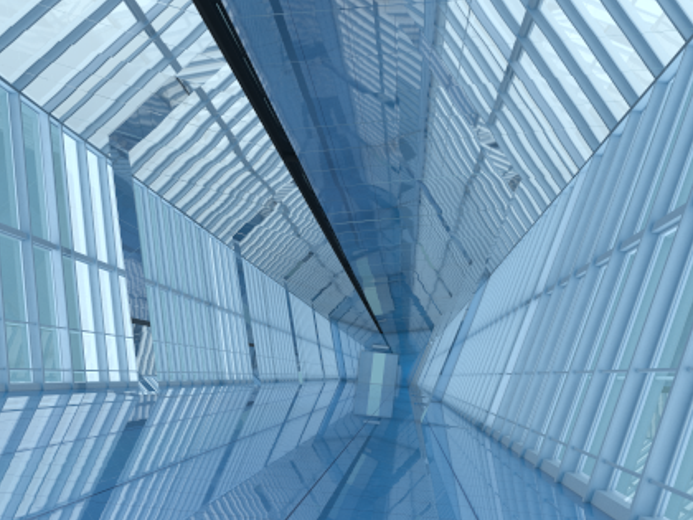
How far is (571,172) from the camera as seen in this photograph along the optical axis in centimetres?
2509

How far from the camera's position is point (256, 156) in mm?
21774

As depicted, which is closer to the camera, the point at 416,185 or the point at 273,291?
the point at 416,185

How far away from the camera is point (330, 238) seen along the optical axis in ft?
115

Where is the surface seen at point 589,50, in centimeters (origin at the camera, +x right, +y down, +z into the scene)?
(262, -221, 1494)

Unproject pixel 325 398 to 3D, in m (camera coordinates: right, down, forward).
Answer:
(-0.46, 3.34, 38.01)

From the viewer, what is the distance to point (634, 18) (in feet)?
44.7

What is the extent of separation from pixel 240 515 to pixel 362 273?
1475 inches

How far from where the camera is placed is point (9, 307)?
1450 inches

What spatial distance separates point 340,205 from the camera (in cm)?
2706

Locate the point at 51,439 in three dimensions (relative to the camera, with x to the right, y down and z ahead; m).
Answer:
(-2.24, 1.29, 11.79)

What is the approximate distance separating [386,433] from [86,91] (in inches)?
250

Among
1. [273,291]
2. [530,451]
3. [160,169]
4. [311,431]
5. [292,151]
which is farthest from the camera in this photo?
[273,291]

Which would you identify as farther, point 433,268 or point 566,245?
point 433,268

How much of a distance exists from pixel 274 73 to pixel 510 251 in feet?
36.9

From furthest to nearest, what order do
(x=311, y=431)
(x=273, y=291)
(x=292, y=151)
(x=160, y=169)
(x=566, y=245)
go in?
(x=273, y=291) > (x=160, y=169) > (x=566, y=245) > (x=292, y=151) > (x=311, y=431)

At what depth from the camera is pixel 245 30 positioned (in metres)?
12.9

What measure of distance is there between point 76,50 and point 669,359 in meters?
8.60

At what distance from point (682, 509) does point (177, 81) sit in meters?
8.29

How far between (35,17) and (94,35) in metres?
0.69

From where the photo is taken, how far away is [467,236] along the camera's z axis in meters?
35.9

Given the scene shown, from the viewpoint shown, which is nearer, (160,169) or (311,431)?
(311,431)

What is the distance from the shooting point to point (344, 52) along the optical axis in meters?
14.1
